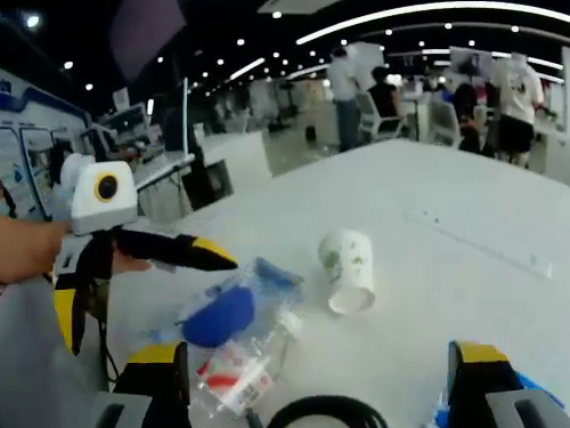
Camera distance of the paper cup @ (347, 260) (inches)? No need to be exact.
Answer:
11 inches
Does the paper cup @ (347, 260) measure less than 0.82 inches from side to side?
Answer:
no
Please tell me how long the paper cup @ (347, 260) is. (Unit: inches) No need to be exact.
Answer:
4 inches
